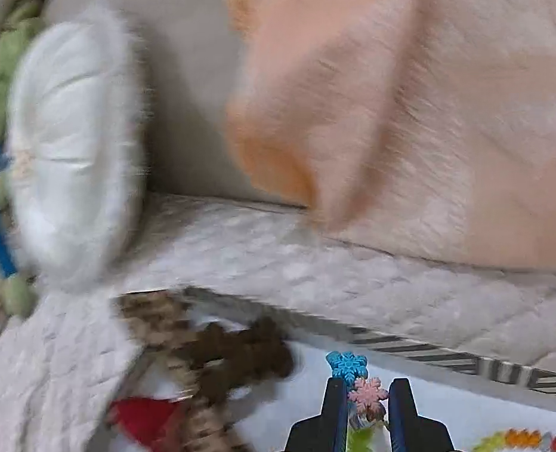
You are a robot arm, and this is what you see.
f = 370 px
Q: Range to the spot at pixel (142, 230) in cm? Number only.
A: 48.9
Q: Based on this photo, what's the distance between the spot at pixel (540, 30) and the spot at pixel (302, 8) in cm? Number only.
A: 13.8
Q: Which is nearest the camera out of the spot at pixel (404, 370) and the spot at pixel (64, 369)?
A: spot at pixel (404, 370)
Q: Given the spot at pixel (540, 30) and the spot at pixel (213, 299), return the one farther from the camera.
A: spot at pixel (213, 299)
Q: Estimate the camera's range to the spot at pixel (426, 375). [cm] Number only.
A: 17.8
